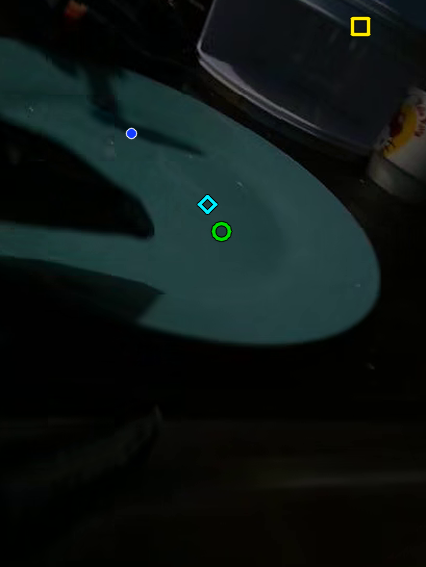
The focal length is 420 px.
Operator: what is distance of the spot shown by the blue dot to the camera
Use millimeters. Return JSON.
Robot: {"estimate_mm": 246}
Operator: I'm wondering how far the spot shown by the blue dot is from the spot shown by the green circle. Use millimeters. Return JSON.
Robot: {"estimate_mm": 90}
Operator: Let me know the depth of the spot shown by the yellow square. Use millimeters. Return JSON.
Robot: {"estimate_mm": 396}
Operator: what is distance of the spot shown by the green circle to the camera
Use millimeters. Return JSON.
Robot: {"estimate_mm": 207}
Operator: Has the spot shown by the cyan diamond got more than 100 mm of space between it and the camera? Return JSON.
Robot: {"estimate": true}
